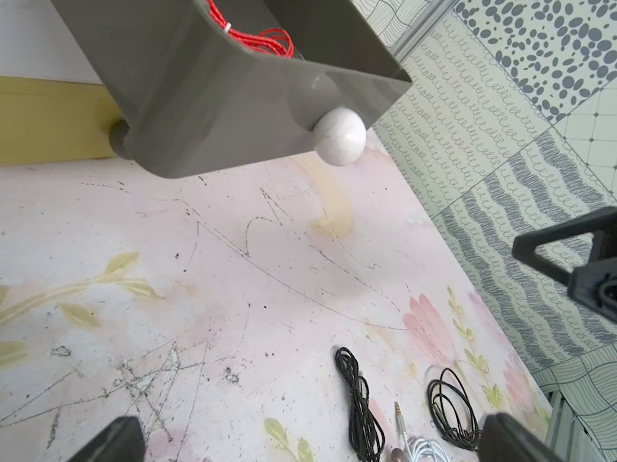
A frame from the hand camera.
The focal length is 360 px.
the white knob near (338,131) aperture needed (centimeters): 2.7
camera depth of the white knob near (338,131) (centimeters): 18.1
